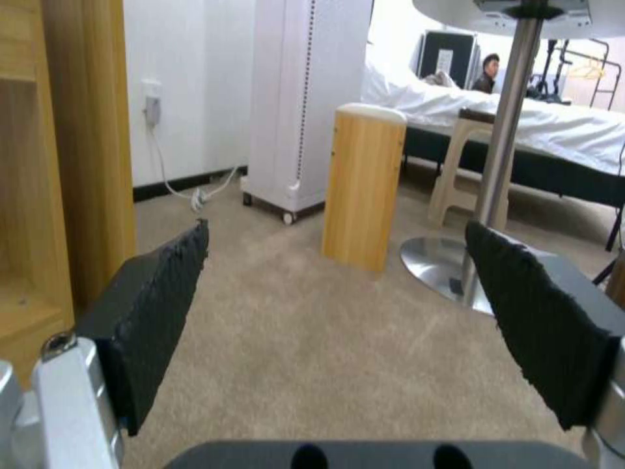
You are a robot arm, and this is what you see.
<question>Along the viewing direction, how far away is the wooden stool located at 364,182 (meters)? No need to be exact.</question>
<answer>Approximately 1.06 meters.</answer>
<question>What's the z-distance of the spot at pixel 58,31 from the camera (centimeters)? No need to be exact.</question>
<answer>Approximately 59 centimeters.</answer>
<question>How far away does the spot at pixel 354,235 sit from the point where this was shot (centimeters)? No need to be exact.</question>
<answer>Approximately 112 centimeters.</answer>
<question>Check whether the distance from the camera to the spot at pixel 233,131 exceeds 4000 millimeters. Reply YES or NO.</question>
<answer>NO.</answer>
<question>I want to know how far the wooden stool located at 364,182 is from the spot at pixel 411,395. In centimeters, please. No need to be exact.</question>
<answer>Approximately 53 centimeters.</answer>
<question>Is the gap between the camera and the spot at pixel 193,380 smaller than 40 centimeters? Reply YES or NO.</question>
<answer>NO.</answer>
